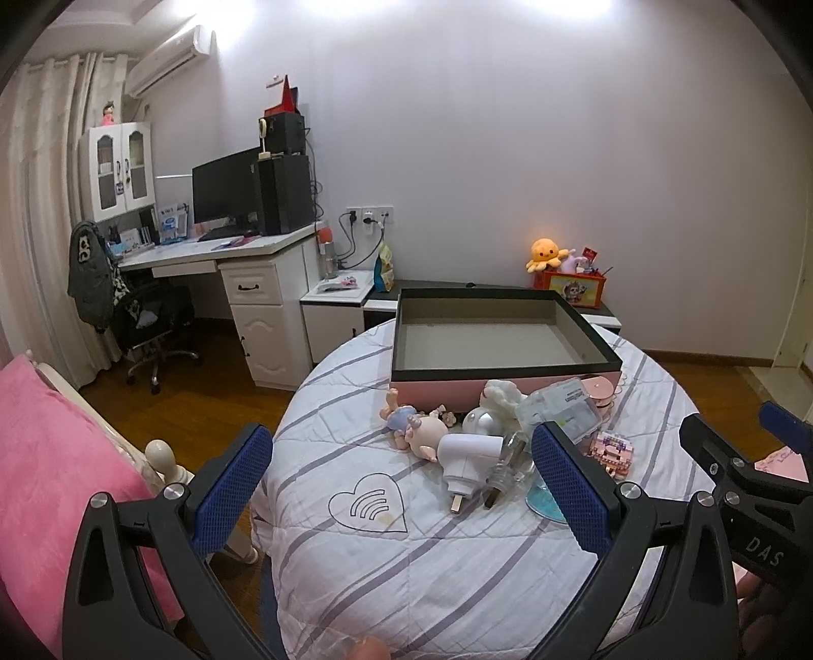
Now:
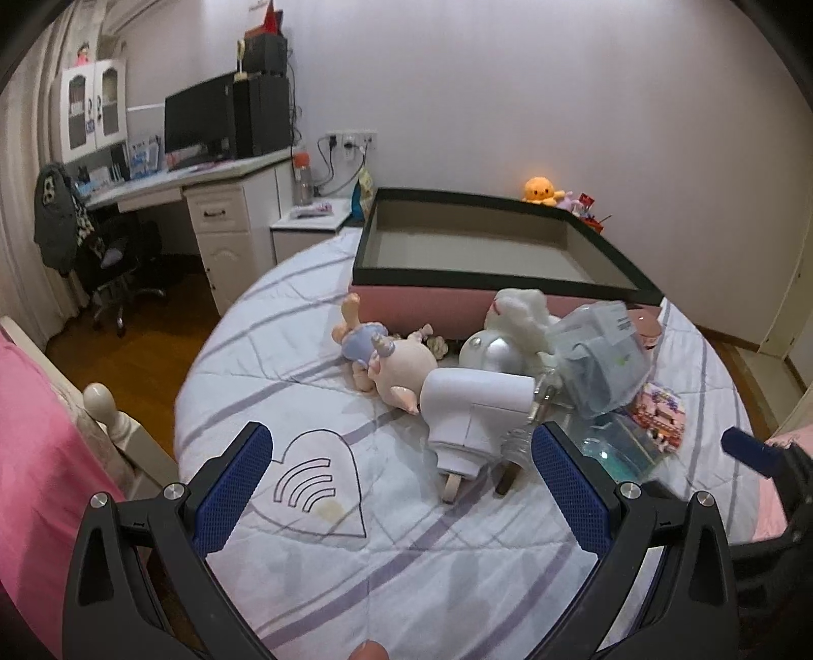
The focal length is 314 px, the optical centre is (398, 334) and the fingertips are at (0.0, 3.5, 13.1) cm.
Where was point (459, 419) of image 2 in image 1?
[460, 463]
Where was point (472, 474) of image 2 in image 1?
[468, 494]
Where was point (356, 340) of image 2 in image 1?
[396, 418]
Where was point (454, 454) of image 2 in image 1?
[457, 483]
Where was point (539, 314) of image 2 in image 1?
[511, 396]
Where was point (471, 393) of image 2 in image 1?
[467, 448]
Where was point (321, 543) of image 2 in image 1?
[380, 537]
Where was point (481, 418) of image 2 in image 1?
[472, 462]
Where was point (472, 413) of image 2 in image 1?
[467, 459]
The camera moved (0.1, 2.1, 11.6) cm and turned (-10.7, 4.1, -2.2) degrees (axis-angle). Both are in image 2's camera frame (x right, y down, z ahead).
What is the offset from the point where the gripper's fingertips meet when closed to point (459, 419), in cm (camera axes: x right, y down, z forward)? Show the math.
Match in image 1: (460, 463)
Lens distortion: too large to triangulate
Depth ≈ 14.1 cm
Right of the camera ≈ 2.9 cm
Down from the camera ≈ 4.0 cm
Offset = (right, down, depth) - fingertips = (2.9, 4.0, 14.1) - (0.0, 3.5, 13.1) = (2.9, 0.5, 1.0) cm
Would closing now pinch that exact spot? maybe
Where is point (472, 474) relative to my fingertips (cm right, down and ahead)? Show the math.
Match in image 1: (468, 494)
Lens distortion: too large to triangulate
Depth ≈ 13.6 cm
Right of the camera ≈ 3.5 cm
Down from the camera ≈ 6.7 cm
Offset = (right, down, depth) - fingertips = (3.5, 6.7, 13.6) - (0.0, 3.5, 13.1) = (3.5, 3.2, 0.5) cm
Would closing now pinch that exact spot? no
